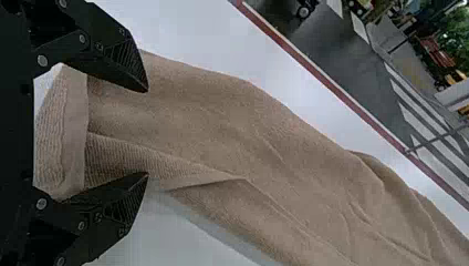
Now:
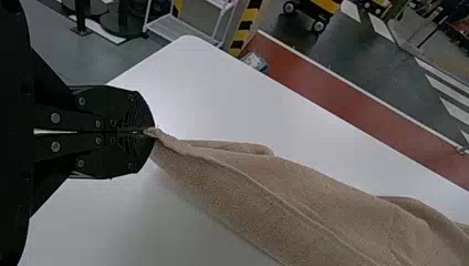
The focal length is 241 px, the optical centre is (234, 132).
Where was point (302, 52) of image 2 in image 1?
[284, 34]
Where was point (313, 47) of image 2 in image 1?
[295, 32]
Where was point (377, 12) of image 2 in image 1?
[359, 13]
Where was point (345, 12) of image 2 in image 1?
[330, 5]
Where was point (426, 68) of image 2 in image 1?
[392, 73]
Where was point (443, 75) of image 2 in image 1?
[404, 83]
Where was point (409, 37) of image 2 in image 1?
[382, 42]
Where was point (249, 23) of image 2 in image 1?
out of view
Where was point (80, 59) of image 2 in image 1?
out of view
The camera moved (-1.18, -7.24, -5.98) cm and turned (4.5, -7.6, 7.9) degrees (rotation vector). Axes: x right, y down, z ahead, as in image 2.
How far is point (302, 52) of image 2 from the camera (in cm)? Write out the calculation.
Match in image 1: (284, 34)
Lens distortion: small
With the camera's turn undone = (284, 34) rotated by (-4.5, 7.6, -7.9) degrees = (303, 44)
Parallax in y = 44 - 52 = -8 px, too small to triangulate
Depth: about 300.4 cm
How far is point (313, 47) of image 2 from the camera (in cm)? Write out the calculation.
Match in image 1: (295, 32)
Lens distortion: small
With the camera's turn undone = (295, 32) rotated by (-4.5, 7.6, -7.9) degrees = (314, 40)
Parallax in y = 40 - 47 = -7 px, too small to triangulate
Depth: about 329.4 cm
